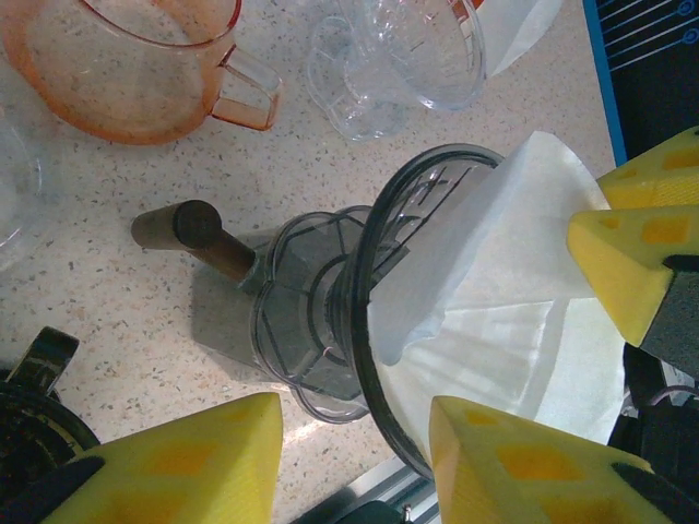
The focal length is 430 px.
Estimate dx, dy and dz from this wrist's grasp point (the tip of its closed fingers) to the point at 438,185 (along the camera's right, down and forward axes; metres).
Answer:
(0.026, -0.058, 0.039)

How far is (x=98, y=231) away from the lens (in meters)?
0.224

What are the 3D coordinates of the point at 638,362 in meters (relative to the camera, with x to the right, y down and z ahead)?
(0.356, 0.125, 0.518)

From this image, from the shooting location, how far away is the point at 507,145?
1.449 feet

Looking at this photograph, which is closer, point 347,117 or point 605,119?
point 347,117

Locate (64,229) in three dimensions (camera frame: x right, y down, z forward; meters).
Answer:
(-0.146, -0.016, 0.215)

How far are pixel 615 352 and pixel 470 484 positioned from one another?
4.57 inches

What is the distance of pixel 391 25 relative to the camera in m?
0.300

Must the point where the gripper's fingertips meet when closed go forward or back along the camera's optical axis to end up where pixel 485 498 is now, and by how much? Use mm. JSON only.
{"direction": "back", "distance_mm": 36}

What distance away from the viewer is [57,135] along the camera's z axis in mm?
217

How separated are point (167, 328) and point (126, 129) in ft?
0.371

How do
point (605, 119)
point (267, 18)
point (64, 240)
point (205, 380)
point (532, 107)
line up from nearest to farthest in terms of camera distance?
point (64, 240) < point (205, 380) < point (267, 18) < point (532, 107) < point (605, 119)

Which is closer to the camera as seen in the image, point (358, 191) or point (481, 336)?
point (481, 336)

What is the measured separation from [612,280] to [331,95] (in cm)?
24.9

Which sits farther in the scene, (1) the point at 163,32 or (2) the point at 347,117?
(2) the point at 347,117

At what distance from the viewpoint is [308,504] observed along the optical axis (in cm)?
27.7

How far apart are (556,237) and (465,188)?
3.5cm

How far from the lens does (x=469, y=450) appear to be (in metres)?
0.066

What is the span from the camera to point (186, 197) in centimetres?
25.2

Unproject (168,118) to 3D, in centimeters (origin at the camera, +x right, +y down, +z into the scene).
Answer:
(-10.5, -8.3, 24.6)

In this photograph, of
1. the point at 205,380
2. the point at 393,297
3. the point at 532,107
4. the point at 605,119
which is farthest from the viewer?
the point at 605,119

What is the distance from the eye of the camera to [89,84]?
22.7cm

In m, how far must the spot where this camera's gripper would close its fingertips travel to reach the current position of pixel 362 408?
0.099

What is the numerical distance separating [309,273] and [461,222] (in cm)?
8.7

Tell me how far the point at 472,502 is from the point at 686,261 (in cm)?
8.3

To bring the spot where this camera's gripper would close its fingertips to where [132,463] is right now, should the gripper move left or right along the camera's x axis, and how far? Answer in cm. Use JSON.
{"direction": "left", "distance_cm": 3.3}

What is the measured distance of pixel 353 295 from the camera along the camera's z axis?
0.344 ft
